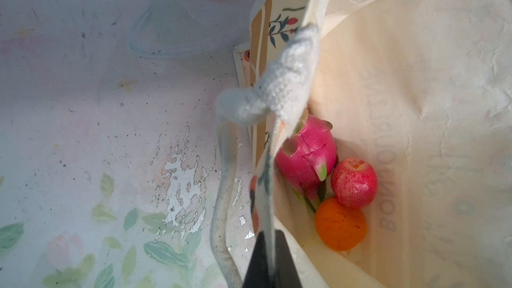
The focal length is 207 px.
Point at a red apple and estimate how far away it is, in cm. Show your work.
Position in the image: (354, 182)
Edges: (331, 178), (377, 187)
Apparent span = √((377 − 331)² + (187 − 178)²) = 47 px
True span ≈ 5.3 cm
Distance from the camera = focal length × true span ÷ apparent span = 207 × 5.3 ÷ 47 = 23.3 cm
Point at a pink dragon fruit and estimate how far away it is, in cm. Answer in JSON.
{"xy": [304, 154], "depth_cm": 24.5}
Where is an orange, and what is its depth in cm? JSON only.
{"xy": [340, 222], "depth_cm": 23.4}
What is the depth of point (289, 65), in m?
0.075
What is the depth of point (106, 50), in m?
0.294
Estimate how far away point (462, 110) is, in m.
0.209
